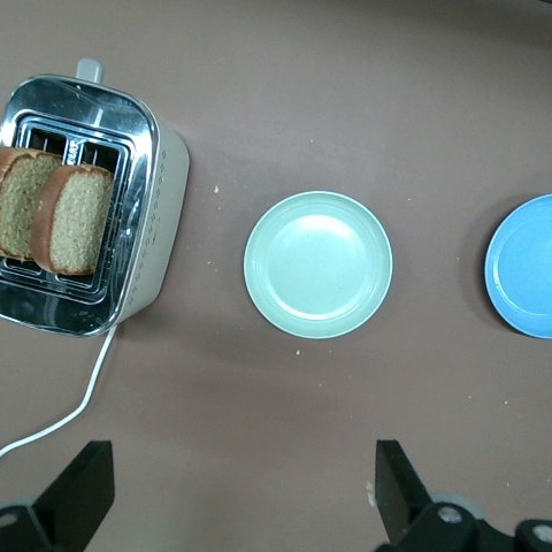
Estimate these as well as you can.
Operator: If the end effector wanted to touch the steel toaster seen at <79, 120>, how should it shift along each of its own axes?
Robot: 6.9 in to the left, 7.5 in up, 10.8 in forward
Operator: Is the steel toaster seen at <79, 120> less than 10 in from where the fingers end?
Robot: no
